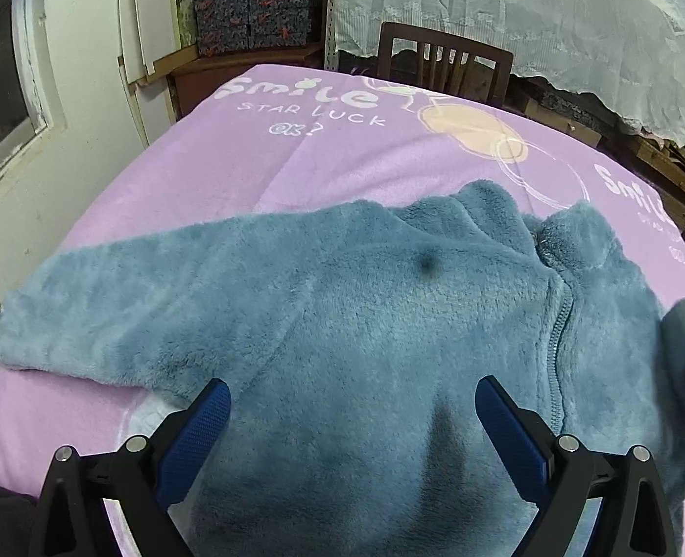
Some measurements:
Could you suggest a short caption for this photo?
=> A fuzzy blue zip-up garment is spread out on a purple printed cloth in front of two gripper jaws.
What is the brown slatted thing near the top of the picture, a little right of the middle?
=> It looks like the back of a wooden chair.
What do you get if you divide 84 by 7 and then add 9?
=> You get 21, since 84 divided by 7 is 12 and 12 plus 9 is 21.
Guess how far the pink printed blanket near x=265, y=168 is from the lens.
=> 25.3 cm
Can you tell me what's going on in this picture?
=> A robot gripper with two black and blue fingers is positioned over soft clothing laid out on a printed cloth, with a cluttered room behind it.
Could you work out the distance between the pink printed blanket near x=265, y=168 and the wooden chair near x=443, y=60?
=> 67.9 cm
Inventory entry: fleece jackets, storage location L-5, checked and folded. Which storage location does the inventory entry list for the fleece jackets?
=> The fleece jackets are listed at storage location L-5.
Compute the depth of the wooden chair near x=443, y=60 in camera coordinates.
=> 60.7 cm
